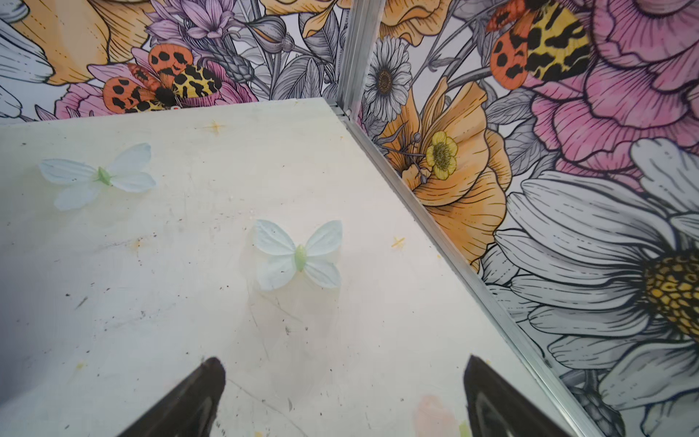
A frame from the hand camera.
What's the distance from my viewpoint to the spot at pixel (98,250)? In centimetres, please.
23.0 centimetres
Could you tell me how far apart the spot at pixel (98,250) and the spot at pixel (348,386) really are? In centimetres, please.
26.0 centimetres
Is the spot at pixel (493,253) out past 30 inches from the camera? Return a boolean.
false
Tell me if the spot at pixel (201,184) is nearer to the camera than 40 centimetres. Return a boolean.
true
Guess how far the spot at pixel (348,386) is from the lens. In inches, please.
8.3 inches
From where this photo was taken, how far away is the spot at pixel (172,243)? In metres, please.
0.248 metres
